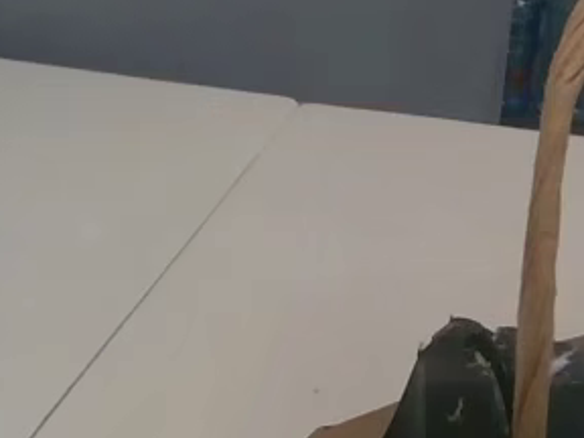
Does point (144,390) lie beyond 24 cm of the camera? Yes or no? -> Yes
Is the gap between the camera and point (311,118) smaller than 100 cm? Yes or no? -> Yes
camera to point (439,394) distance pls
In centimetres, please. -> 7.2 cm
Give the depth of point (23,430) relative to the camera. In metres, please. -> 0.377 m
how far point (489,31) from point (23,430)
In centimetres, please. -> 52.3 cm
